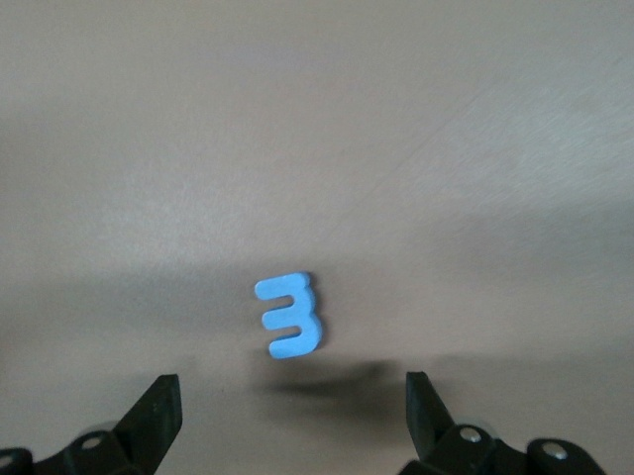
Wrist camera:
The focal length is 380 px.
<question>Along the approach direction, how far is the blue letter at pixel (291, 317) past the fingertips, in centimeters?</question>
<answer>The blue letter at pixel (291, 317) is 1.6 centimeters ahead.</answer>
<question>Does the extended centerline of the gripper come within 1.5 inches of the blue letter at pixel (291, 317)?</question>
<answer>yes</answer>
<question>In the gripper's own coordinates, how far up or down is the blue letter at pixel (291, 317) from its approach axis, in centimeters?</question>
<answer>In the gripper's frame, the vertical correction needed to align with the blue letter at pixel (291, 317) is 2.2 centimeters up.</answer>
